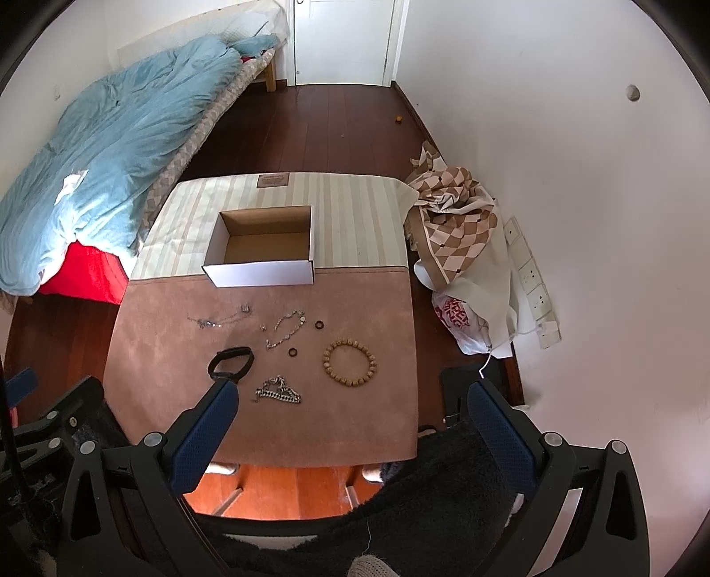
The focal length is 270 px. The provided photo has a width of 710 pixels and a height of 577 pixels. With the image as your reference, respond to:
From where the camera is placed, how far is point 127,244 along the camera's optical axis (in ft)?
1.56

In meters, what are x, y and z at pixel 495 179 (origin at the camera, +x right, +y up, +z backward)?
(0.539, 0.460, -0.857)

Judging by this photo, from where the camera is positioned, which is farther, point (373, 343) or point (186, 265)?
point (186, 265)

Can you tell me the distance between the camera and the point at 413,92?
1.54 meters

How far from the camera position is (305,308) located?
17.40 inches

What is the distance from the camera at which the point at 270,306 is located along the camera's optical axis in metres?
0.44

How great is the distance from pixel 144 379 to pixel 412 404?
0.45 meters

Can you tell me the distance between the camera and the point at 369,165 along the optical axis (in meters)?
1.32

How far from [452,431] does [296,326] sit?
0.968 feet

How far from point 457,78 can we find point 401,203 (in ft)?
3.18

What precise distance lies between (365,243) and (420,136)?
145.3 centimetres

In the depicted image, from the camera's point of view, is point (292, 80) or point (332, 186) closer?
point (332, 186)

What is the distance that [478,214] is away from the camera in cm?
82.2

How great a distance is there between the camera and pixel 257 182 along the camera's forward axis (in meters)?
0.57

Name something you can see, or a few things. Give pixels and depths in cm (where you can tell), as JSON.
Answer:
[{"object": "rumpled blue duvet", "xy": [102, 168]}, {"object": "cloth-covered worktop", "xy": [355, 399], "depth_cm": 38.4}, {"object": "white door", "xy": [341, 40]}]

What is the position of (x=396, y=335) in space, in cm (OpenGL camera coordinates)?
(6.9, -5.3, -43.4)

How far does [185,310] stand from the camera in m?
0.42

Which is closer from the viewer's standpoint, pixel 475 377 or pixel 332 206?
pixel 332 206
